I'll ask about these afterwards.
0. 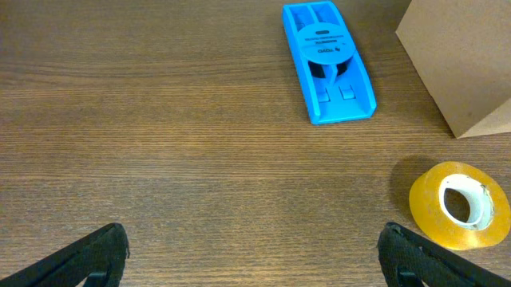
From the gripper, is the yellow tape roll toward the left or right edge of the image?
right
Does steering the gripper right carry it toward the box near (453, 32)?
yes
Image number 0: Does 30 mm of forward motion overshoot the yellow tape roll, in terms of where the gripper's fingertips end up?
no
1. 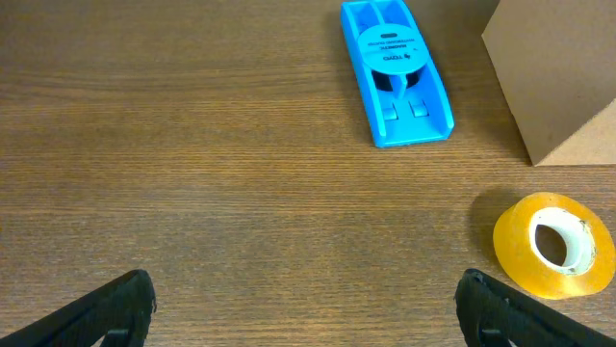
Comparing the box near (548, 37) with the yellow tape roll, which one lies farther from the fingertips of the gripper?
the box
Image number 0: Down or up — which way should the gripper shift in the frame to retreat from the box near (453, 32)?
down
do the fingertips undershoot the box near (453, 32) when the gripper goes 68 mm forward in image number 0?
yes
